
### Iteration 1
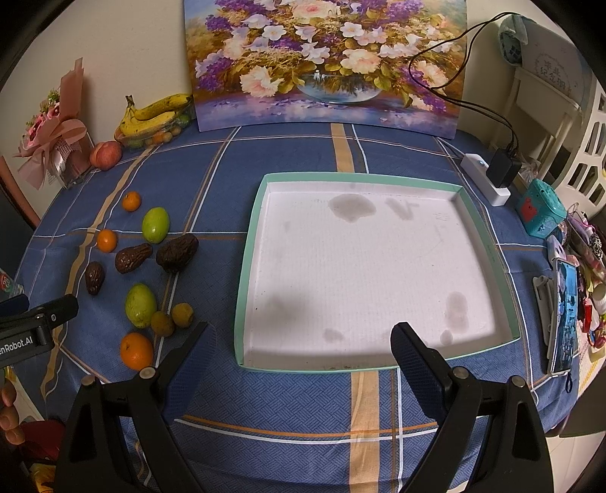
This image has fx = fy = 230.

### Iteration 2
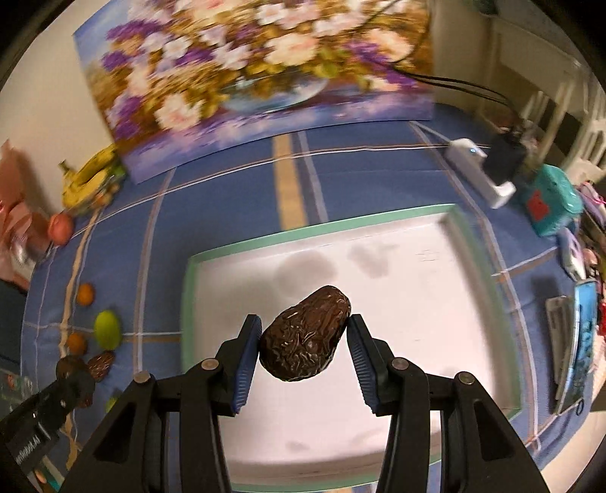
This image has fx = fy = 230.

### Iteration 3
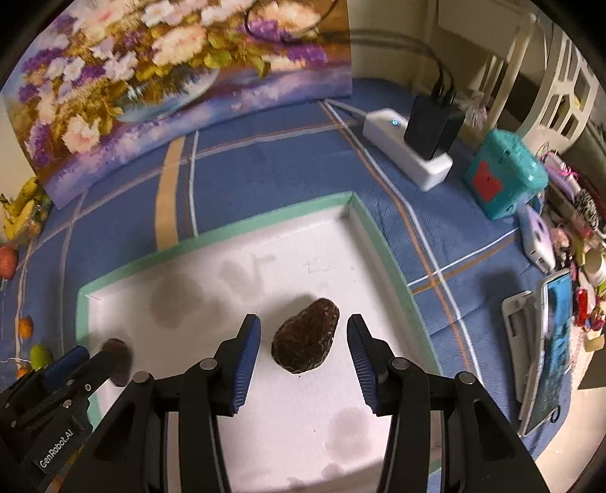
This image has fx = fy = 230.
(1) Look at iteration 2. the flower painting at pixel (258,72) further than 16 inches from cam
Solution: No.

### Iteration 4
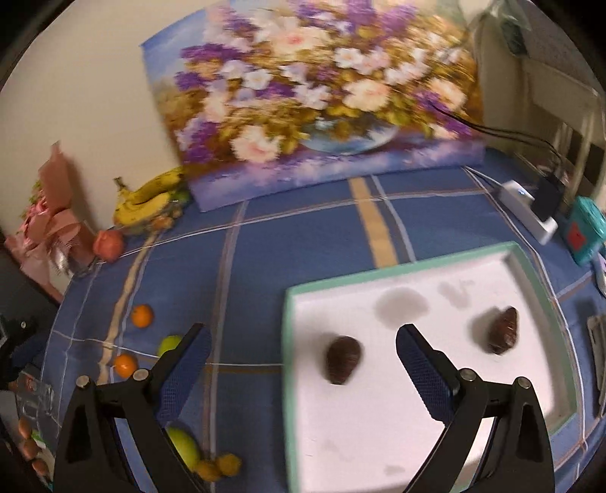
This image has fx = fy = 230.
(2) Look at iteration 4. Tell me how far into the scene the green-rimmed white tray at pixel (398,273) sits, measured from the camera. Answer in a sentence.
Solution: It's about 9.0 inches away.

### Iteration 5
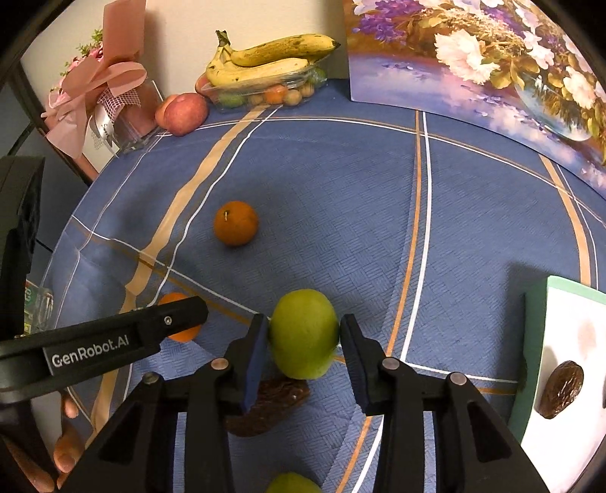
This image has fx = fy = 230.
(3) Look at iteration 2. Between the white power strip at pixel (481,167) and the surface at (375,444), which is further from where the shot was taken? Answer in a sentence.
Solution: It would be the white power strip at pixel (481,167).
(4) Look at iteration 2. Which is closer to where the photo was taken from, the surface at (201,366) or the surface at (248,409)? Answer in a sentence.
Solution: It's the surface at (201,366).
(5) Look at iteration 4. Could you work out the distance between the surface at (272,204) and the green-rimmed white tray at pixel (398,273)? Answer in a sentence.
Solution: That's roughly 9.6 inches.
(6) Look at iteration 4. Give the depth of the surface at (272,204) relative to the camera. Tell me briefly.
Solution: Approximately 15.2 inches.
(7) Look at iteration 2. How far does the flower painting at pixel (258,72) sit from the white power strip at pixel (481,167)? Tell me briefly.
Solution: Somewhere around 13.7 inches.
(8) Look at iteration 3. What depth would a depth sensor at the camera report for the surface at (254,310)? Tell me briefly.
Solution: Maybe 6.9 inches.
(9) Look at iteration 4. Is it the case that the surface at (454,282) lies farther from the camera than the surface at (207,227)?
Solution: No.
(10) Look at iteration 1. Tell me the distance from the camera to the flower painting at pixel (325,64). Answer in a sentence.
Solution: I'd estimate 12.9 inches.
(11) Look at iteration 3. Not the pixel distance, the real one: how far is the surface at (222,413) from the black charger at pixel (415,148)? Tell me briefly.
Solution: Best guess: 10.4 inches.
